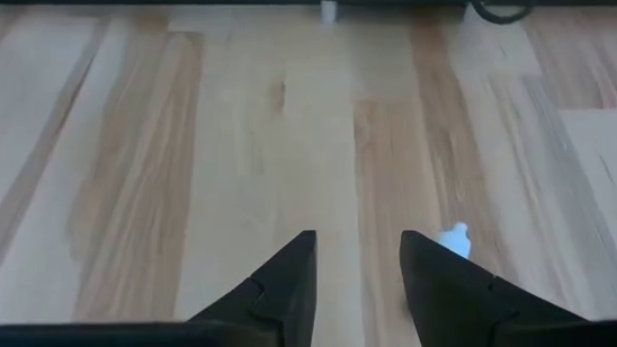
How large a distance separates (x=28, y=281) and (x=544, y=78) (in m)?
0.325

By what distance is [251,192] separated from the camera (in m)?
0.203

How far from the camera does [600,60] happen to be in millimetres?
249

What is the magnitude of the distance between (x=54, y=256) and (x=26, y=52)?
0.170m

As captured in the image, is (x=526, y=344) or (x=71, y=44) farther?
(x=71, y=44)

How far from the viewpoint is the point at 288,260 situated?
0.272 feet

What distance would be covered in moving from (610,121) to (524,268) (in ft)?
0.409

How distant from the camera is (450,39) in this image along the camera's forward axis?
0.865 feet

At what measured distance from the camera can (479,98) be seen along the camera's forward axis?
0.234 metres

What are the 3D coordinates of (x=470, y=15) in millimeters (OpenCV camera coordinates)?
(125, -122, 277)

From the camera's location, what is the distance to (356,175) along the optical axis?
0.678 ft

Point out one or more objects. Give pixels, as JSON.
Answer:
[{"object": "single small vial", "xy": [454, 243]}]

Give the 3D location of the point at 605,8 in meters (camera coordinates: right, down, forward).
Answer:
(0.234, -0.130, 0.279)

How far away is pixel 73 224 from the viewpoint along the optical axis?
19.7cm

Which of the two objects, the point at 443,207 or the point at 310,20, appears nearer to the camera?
the point at 443,207

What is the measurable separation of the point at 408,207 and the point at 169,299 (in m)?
0.128

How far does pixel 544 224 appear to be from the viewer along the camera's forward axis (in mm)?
187
